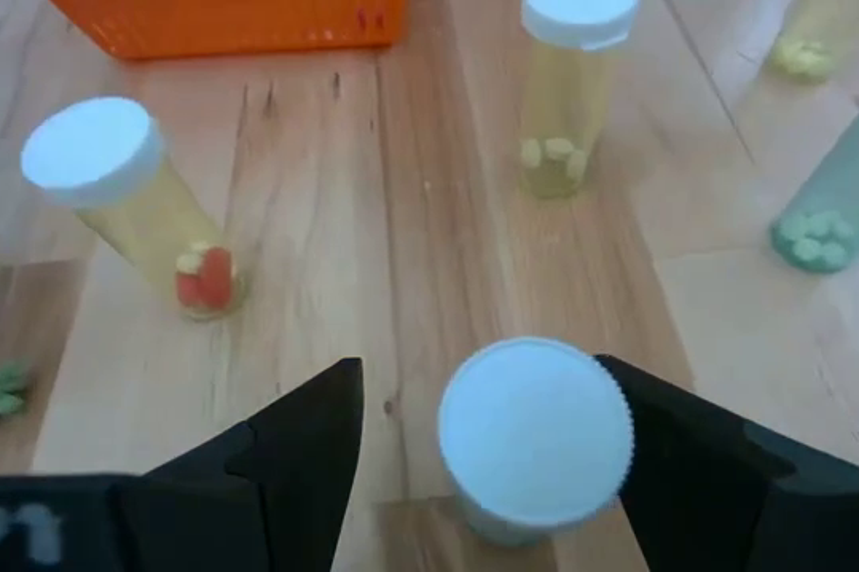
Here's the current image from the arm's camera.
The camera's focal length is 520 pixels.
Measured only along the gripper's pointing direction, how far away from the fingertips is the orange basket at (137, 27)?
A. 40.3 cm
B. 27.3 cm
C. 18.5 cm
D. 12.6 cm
D
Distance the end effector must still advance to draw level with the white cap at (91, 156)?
0.9 cm.
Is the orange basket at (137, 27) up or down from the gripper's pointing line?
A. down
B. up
B
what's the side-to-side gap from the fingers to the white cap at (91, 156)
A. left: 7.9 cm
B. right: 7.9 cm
A
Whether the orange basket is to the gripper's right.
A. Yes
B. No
B
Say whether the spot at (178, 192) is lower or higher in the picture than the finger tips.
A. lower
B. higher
B
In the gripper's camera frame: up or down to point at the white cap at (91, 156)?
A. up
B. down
A
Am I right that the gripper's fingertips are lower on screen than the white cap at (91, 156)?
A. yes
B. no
A
